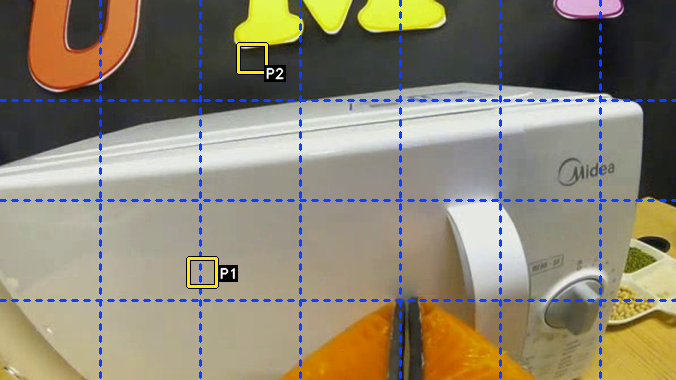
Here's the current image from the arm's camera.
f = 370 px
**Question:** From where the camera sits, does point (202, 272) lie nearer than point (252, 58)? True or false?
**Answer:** true

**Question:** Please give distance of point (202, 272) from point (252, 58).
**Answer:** 49.0 cm

